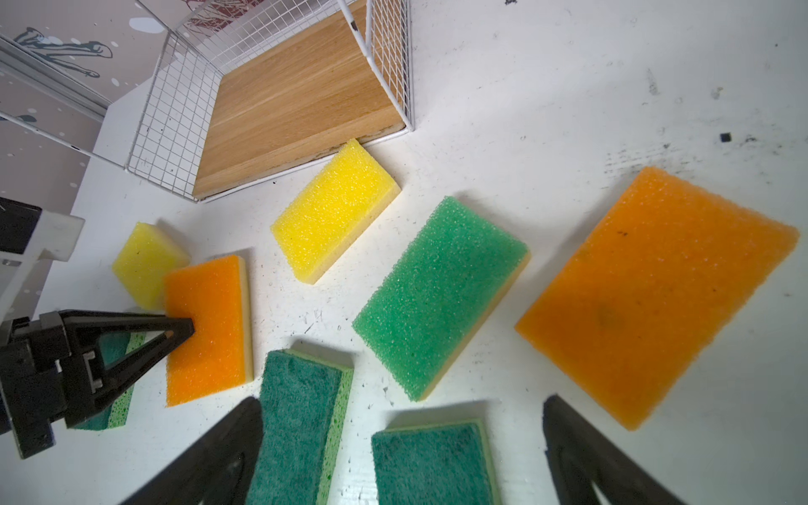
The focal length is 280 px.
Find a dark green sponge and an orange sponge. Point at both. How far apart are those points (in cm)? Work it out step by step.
Dark green sponge: at (433, 465), depth ≈ 16.3 cm
Orange sponge: at (674, 260), depth ≈ 14.4 cm
Difference across the image ≈ 16.4 cm
Depth difference = 16.3 - 14.4 = 1.9 cm
Distance = √(difference across the image² + depth difference²) = √(16.4² + 1.9²) = 16.5 cm
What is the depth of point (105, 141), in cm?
58.4
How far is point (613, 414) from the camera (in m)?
0.138
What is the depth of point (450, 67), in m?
0.265
